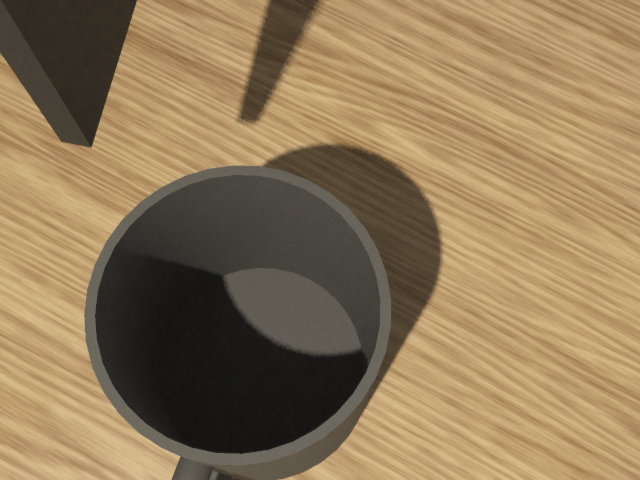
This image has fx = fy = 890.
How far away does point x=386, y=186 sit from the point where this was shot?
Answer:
36.7 cm
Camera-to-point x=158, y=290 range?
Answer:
31.0 cm
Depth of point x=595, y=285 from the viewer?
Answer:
35.5 cm
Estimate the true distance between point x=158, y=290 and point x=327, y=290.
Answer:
7.1 cm
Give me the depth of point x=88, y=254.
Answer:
35.9 cm
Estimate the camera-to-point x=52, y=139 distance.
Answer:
37.4 cm
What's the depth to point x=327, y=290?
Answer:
34.8 cm
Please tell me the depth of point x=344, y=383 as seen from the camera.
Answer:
33.9 cm
